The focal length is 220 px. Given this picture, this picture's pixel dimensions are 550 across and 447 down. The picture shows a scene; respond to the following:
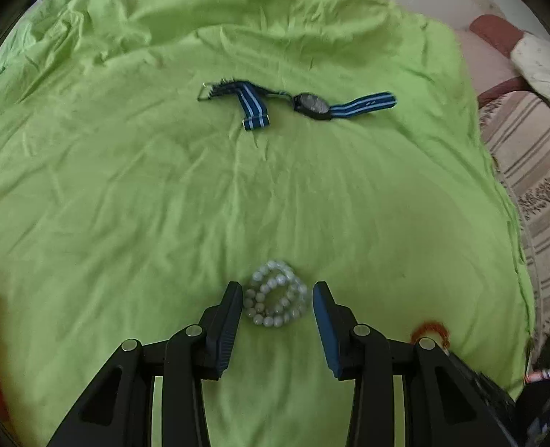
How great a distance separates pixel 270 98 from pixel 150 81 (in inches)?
5.07

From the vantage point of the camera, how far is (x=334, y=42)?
0.223 meters

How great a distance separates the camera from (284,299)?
0.405 feet

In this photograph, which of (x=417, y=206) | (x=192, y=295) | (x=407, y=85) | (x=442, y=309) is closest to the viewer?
(x=192, y=295)

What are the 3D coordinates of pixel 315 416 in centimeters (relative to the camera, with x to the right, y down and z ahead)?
(2.4, 11.4, 9.4)

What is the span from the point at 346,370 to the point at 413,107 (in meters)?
0.327

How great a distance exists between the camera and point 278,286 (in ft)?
0.411

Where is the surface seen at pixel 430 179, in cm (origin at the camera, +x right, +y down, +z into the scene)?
(19.3, -5.6, 22.4)

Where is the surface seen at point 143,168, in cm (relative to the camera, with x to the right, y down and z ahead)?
(-9.0, -3.9, 13.1)

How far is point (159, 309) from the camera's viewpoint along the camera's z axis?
99 mm

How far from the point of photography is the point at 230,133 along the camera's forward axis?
0.545 ft

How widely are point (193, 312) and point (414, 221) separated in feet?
0.662

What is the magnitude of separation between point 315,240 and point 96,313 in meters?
0.145

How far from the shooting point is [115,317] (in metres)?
0.089

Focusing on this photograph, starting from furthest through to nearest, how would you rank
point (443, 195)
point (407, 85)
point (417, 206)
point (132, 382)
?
point (407, 85)
point (443, 195)
point (417, 206)
point (132, 382)

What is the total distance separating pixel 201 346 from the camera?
71 millimetres

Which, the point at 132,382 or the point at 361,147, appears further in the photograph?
the point at 361,147

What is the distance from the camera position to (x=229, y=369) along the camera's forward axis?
9.7 cm

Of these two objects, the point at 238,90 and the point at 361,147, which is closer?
the point at 238,90

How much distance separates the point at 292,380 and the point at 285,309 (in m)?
0.044

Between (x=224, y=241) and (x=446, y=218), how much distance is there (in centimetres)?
24.4

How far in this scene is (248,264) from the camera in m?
0.126

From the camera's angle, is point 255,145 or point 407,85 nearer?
point 255,145
